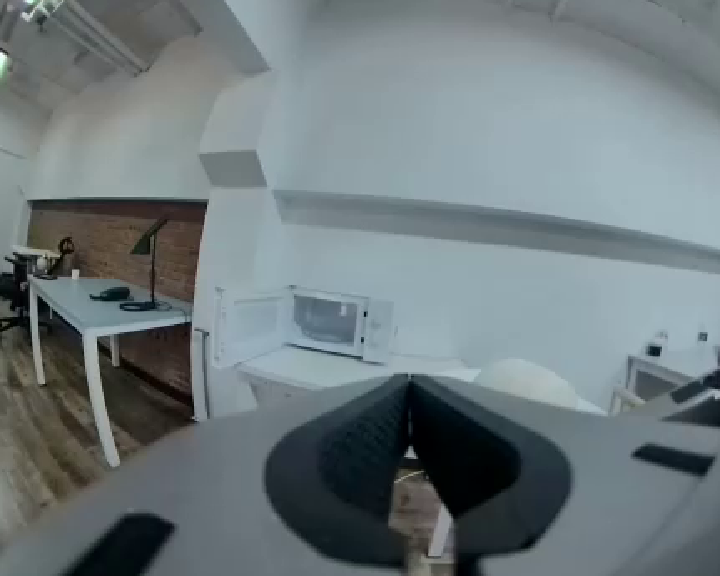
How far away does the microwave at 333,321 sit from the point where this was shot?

104.1 centimetres

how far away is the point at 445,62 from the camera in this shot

101.4 centimetres

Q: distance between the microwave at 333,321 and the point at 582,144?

153.2 centimetres

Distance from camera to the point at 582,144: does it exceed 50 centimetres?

Yes

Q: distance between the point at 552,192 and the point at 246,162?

151.9 centimetres

